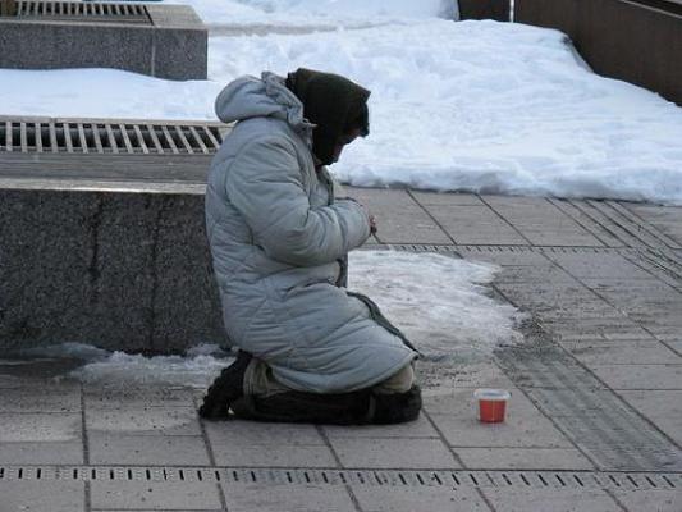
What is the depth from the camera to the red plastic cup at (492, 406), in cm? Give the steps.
Edges: (474, 395), (510, 395)
True size across the line of sight: about 13.5 cm
Size in the image = 510 - 474 = 36 px
Focal length: about 3110 px
Depth = focal length * true size / size in the image = 3110 * 13.5 / 36 = 1166.2 cm
